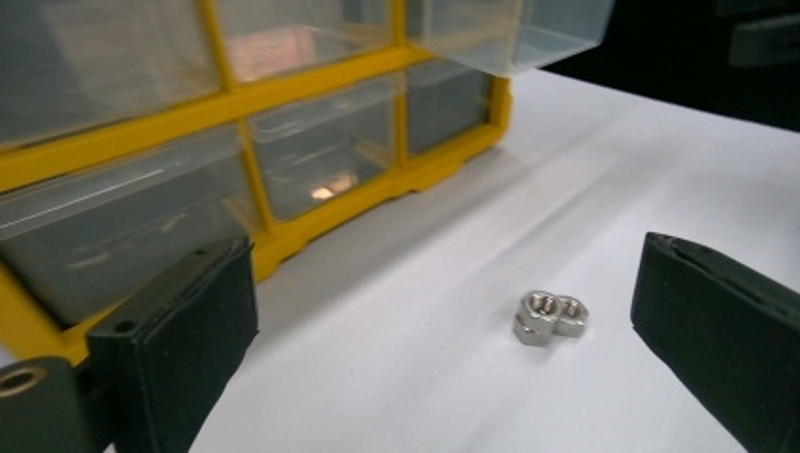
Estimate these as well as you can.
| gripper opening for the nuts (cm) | 4 |
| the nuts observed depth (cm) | 23 |
